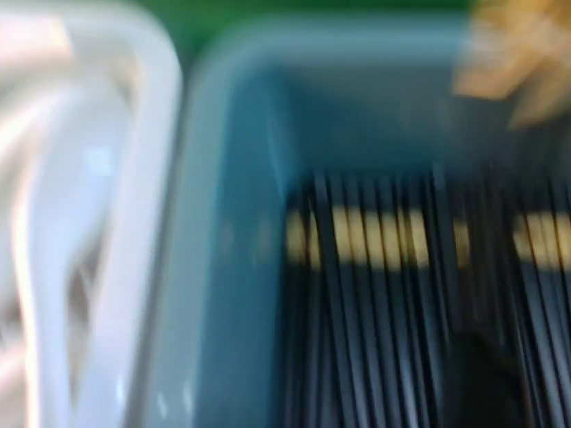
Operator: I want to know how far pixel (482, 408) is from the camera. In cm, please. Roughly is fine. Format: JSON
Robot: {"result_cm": 9}
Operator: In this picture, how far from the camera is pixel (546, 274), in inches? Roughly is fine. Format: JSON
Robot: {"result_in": 11}
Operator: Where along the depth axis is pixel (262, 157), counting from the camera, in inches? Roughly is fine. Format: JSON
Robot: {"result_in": 11}
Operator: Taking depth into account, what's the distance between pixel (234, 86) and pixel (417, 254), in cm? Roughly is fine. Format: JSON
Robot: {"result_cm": 11}
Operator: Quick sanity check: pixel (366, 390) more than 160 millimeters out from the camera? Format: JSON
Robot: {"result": true}
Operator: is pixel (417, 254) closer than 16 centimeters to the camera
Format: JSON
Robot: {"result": false}
